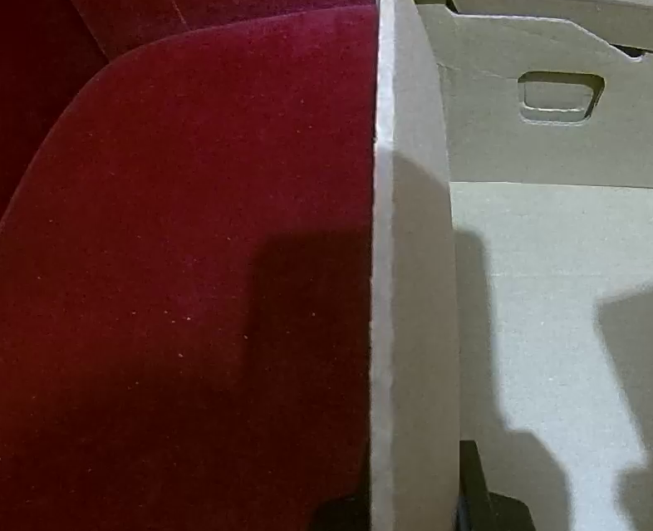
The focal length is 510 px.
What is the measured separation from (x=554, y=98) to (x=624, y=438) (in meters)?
0.125

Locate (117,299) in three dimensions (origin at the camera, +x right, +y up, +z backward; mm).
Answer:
(-97, -13, -223)

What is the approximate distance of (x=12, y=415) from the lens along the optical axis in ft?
0.682

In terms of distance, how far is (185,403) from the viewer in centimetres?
19.2

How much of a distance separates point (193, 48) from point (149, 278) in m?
0.176

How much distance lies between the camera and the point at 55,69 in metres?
0.318

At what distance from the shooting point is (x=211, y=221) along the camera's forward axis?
0.232 metres

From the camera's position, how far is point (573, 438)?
0.512 feet

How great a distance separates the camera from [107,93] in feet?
1.029

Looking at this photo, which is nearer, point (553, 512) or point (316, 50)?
point (553, 512)

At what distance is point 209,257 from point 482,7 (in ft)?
0.490

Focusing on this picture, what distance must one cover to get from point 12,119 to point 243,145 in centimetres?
17.6

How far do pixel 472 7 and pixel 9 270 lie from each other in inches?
10.33

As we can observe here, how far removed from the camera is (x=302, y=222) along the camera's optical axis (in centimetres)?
22.1

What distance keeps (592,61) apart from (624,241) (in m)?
0.080

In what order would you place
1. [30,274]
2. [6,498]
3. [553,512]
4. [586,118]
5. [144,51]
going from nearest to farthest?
1. [553,512]
2. [586,118]
3. [6,498]
4. [30,274]
5. [144,51]

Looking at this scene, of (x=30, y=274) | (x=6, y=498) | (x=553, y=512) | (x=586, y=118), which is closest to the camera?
(x=553, y=512)

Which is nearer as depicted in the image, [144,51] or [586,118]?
[586,118]

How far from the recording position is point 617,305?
173 millimetres

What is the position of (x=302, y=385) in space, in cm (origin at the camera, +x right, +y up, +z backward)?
(-0.9, -4.4, -18.5)

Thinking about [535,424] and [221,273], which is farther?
[221,273]

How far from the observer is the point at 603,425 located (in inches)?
6.11

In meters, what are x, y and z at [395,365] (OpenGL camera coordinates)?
(0.010, -0.014, -0.070)
